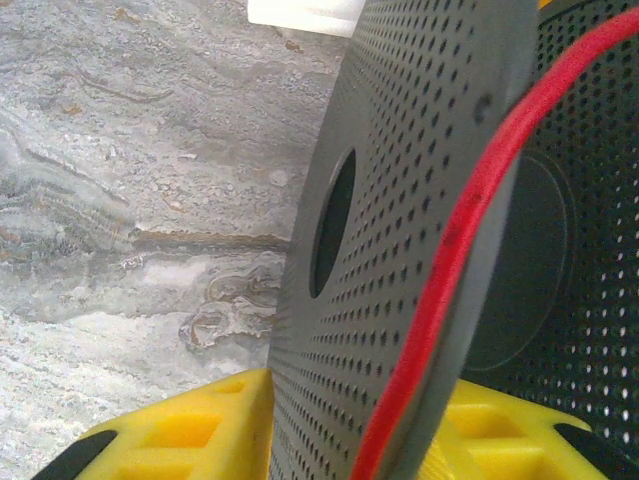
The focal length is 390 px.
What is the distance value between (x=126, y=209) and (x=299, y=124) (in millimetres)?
112

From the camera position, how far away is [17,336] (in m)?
0.21

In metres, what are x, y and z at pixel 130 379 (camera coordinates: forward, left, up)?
(0.218, 0.109, -0.078)

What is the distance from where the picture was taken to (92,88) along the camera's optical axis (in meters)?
0.22

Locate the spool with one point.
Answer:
[399,200]

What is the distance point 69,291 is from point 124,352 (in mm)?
45

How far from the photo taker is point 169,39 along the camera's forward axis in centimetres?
22.8

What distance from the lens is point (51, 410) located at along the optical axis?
21.0 cm

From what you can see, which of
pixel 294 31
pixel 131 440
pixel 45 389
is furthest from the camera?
pixel 294 31

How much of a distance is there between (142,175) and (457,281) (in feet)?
0.71

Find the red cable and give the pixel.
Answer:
(469,230)

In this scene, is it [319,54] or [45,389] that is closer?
[45,389]

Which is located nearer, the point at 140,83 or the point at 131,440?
the point at 131,440

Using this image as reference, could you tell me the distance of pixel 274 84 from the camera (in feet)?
0.78

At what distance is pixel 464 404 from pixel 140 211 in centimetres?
20.5

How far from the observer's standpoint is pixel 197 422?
7.1 cm

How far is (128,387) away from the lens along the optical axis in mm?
218

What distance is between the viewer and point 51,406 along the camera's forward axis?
0.21 meters

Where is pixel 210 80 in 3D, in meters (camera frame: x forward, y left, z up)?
(0.232, 0.068, 0.095)
